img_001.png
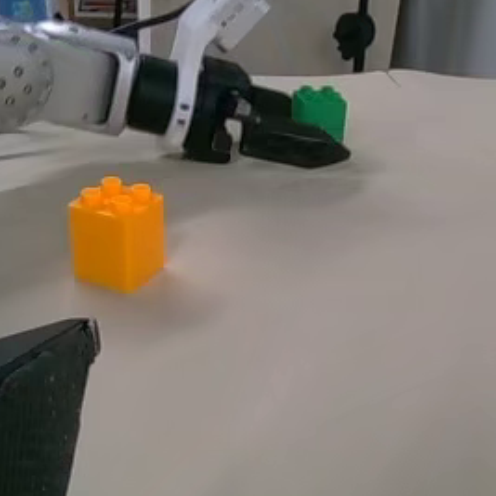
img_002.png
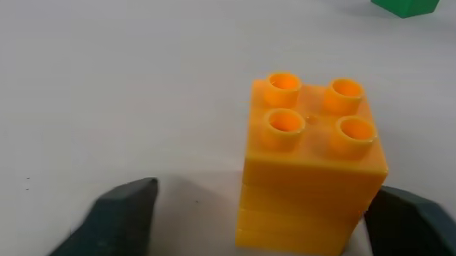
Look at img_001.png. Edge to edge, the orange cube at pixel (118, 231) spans 4.3 cm.
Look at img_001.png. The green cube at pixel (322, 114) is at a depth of 52.3 cm.
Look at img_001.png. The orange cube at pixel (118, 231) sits 32.7 cm from the camera.
